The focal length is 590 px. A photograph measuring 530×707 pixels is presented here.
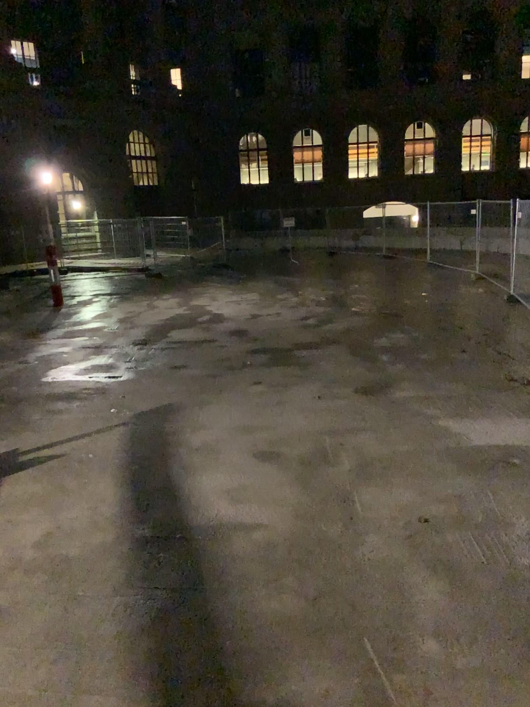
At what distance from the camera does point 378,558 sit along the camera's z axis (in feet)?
11.3

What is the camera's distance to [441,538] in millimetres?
3598

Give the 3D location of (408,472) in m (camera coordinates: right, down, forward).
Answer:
(1.09, 0.96, 4.43)

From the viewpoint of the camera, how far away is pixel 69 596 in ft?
10.7

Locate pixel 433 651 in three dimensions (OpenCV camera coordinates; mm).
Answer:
(802, 1448, 2773)

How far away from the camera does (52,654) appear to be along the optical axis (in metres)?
2.88

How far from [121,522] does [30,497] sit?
2.87ft

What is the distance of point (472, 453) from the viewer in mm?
4672

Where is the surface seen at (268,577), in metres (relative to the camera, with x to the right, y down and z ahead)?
(0.02, 1.32, 3.33)

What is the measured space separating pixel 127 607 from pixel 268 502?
126 cm

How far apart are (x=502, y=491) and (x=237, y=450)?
2.09 meters

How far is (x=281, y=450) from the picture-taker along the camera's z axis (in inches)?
195

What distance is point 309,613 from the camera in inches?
120

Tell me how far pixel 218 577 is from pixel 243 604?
278 millimetres

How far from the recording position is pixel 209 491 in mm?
4301

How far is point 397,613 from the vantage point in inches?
119
